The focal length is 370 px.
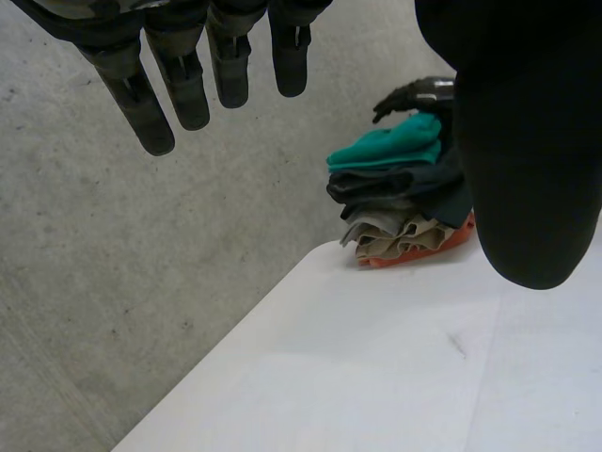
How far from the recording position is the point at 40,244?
0.582 m

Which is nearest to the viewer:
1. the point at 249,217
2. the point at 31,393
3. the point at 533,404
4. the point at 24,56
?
the point at 533,404

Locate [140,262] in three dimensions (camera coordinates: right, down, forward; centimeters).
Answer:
(-30.3, 6.2, 69.1)

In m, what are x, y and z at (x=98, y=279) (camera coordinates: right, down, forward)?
(-0.351, 0.086, 0.632)

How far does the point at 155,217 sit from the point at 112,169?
0.391 ft

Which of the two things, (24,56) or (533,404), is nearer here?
(533,404)

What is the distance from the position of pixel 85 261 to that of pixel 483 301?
620mm

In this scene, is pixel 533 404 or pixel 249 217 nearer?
pixel 533 404

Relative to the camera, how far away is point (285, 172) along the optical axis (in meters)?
1.026

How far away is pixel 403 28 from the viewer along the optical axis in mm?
1895

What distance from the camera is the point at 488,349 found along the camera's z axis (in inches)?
15.33

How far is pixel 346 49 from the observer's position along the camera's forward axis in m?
1.420

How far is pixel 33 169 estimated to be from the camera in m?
0.595

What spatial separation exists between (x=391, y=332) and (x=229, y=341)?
1.228 ft

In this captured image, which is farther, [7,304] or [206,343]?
[206,343]

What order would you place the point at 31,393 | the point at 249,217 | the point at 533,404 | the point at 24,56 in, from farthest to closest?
the point at 249,217 → the point at 24,56 → the point at 31,393 → the point at 533,404

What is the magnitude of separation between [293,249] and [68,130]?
564 millimetres

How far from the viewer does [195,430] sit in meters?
0.519

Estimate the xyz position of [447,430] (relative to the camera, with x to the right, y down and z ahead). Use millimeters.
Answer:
(131, 181, 329)

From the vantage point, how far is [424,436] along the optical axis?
33.5 centimetres

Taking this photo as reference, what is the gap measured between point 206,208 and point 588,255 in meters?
0.678

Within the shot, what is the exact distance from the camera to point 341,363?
49.2cm

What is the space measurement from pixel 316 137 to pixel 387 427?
0.939 metres
